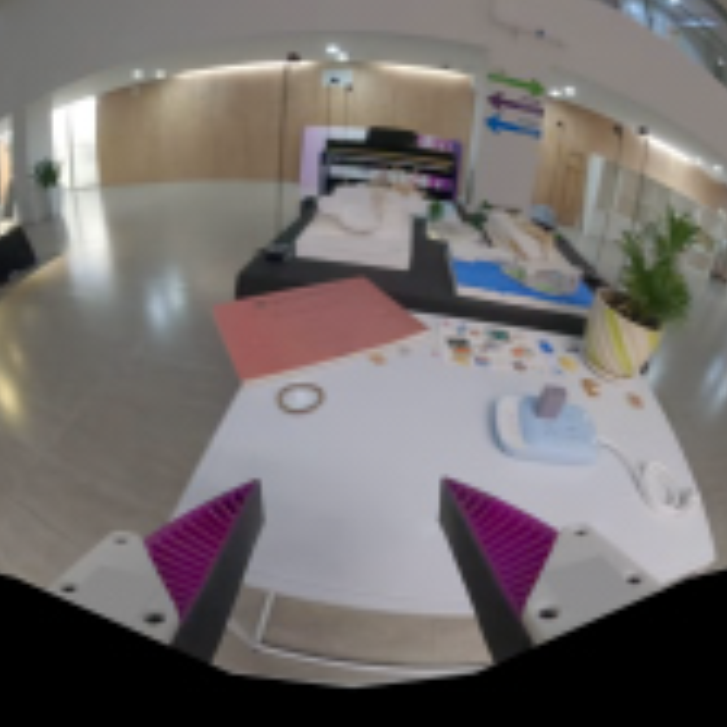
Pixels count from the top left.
Range to the point at (76, 298)?
a) 4.3 feet
b) 12.9 feet
c) 7.4 feet
Answer:
c)
Does the camera see the white table at pixel (389, 446) at a greater distance than the point at (89, 228)?
a) Yes
b) No
Answer:
b)
Given the point at (154, 224) and the point at (380, 250), return the one farther from the camera.
a) the point at (380, 250)
b) the point at (154, 224)
Answer:
b)
At what distance from the camera does the point at (167, 137) appear?
a) 32.1 feet
b) 15.8 feet
c) 65.5 feet
d) 7.7 feet
Answer:
b)
Determine whether the point at (437, 137) is positioned at a distance of less than 40 feet from the camera.
a) Yes
b) No
Answer:
a)
what depth is the point at (559, 454) at
a) 0.2 feet
b) 0.5 feet
c) 1.6 feet
d) 0.9 feet
Answer:
c)
Let me check the distance from the white table at pixel (389, 446) to the point at (76, 298).
a) 19.9 feet
b) 9.5 feet
Answer:
b)
